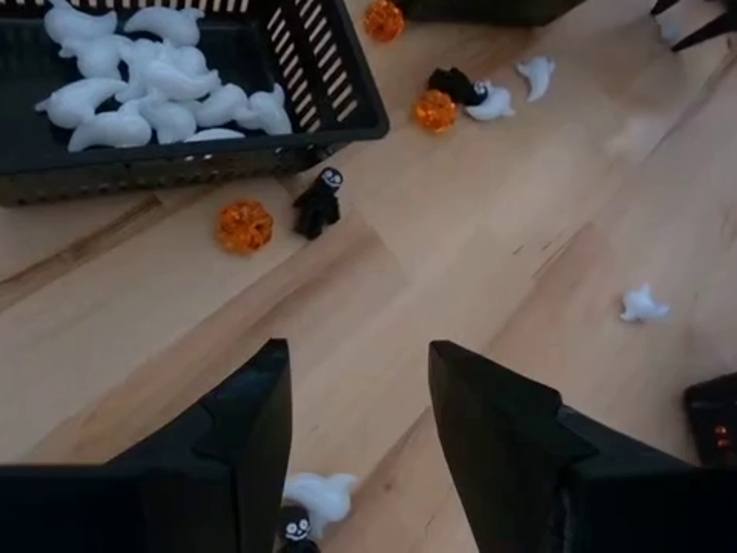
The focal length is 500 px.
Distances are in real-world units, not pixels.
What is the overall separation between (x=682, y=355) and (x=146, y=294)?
1.034 ft

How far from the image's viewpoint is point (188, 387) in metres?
0.18

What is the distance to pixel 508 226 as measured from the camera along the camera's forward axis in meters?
0.29

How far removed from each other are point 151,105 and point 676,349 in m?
0.33

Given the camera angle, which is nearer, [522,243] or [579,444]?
[579,444]

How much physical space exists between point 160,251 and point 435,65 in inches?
7.99

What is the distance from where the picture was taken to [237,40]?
239mm

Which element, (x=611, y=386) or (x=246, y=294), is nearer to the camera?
(x=246, y=294)

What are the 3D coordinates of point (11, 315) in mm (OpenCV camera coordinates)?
(-126, 14, 164)

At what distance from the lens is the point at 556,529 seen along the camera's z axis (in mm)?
63

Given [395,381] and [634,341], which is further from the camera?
[634,341]

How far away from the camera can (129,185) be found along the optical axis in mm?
186

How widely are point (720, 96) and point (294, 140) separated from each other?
1.465 feet

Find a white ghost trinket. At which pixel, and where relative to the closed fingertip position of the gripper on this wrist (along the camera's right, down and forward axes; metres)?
(320, 496), offset (-0.019, 0.063, 0.075)

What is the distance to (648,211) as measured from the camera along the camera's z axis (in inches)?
14.06

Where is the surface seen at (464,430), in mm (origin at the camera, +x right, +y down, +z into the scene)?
(17, 27, 89)

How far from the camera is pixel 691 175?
1.299 feet

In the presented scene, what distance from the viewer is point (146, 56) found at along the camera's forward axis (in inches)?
7.97
